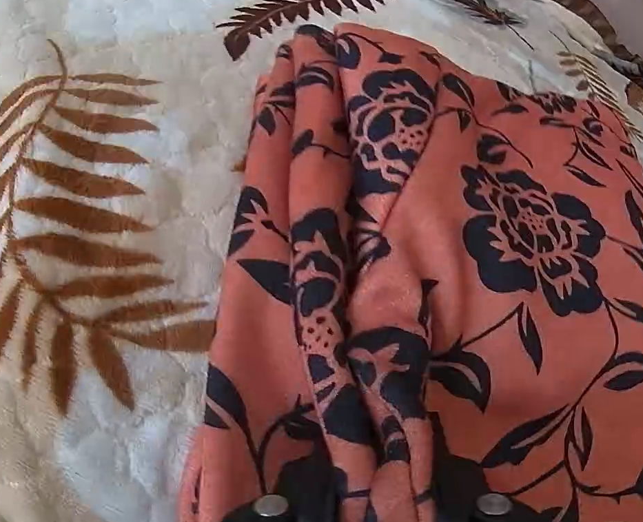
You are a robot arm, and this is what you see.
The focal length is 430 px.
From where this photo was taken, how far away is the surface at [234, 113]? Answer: 19.7 cm
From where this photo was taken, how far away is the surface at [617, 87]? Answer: 44.8 cm
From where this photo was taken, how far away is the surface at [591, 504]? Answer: 10.4 cm
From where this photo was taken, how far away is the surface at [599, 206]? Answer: 16.6 cm
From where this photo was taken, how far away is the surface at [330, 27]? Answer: 26.8 cm
